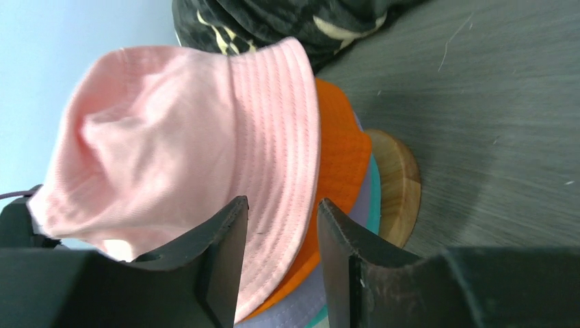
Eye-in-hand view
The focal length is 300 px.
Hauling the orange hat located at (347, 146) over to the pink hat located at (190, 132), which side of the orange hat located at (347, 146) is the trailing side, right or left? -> right
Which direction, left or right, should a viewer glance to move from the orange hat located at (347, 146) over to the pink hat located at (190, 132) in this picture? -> left
